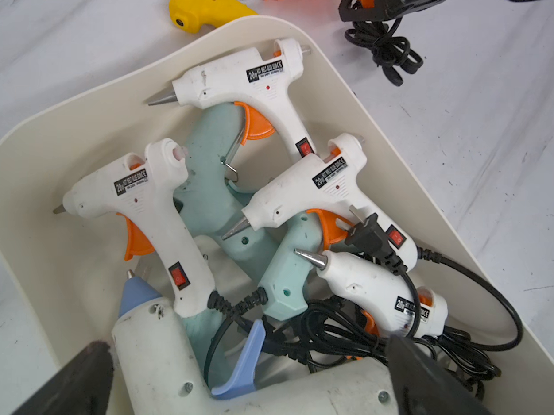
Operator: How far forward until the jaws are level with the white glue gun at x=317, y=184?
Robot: about 12.5 centimetres
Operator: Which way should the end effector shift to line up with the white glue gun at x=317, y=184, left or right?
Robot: right
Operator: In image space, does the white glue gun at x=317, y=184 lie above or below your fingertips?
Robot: above
